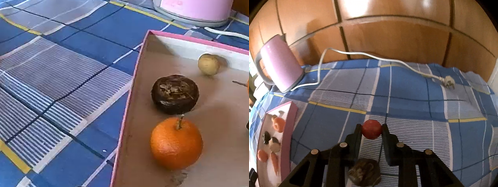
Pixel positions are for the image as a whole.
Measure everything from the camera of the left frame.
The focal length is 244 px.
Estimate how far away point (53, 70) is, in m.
0.256
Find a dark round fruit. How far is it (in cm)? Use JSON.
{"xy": [175, 93], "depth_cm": 21.9}
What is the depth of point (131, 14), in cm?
38.3
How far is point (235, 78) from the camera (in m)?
0.295
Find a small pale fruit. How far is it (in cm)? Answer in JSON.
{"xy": [208, 64], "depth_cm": 27.4}
